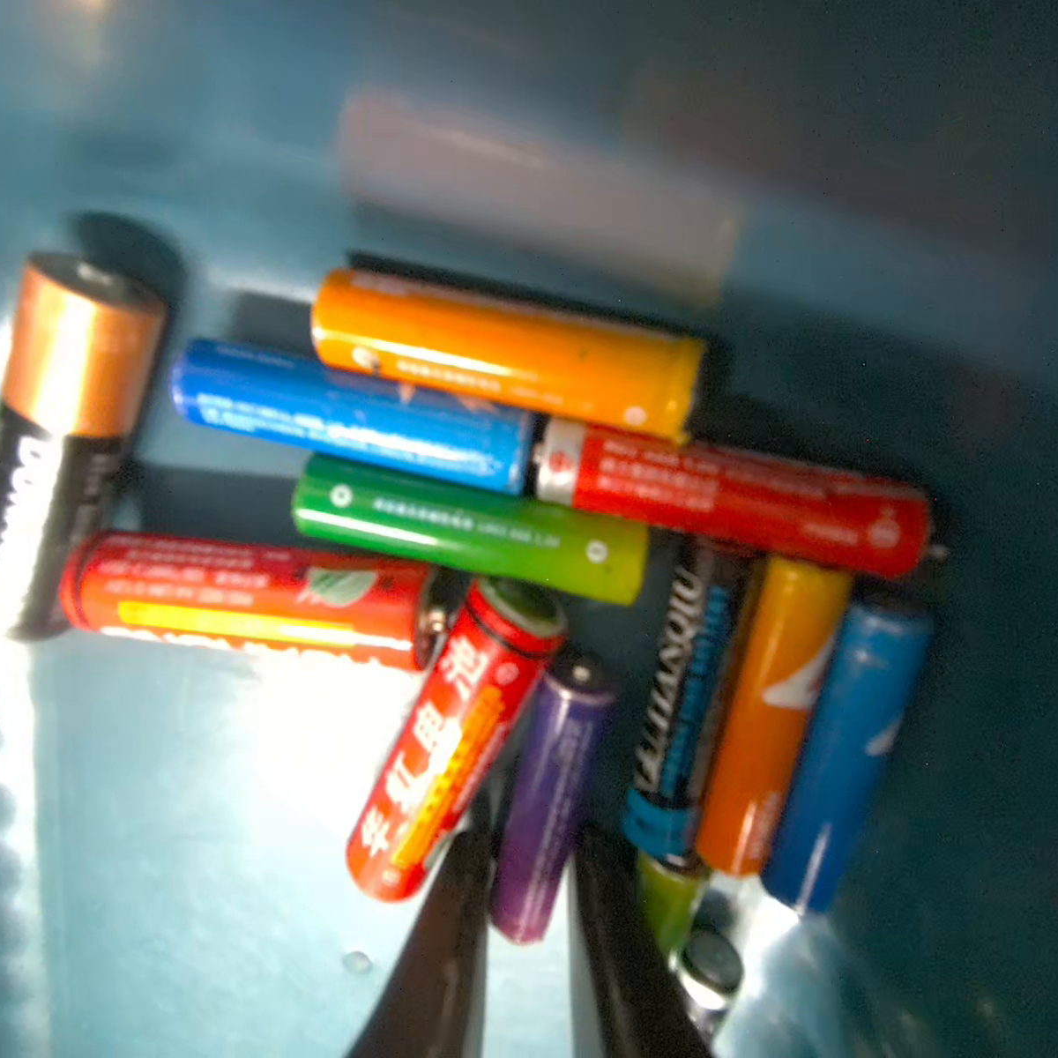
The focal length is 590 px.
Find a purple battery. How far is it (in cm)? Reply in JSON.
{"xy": [575, 696], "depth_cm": 7.4}
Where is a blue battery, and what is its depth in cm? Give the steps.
Pixel: (251, 391)
Endpoints: (174, 372), (529, 455)
Span in pixels = √((529 − 174)² + (455 − 372)²) = 365 px
Real span ≈ 4.0 cm
Depth = focal length × real span / span in pixels = 590 × 4.0 / 365 = 6.5 cm
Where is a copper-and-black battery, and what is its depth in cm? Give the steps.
Pixel: (86, 321)
Endpoints: (23, 637), (100, 269)
Span in pixels = √((100 − 23)² + (637 − 269)²) = 376 px
Real span ≈ 4.5 cm
Depth = focal length × real span / span in pixels = 590 × 4.5 / 376 = 7.1 cm
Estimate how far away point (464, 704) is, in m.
0.071
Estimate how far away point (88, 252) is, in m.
0.071
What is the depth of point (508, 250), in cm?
6.8
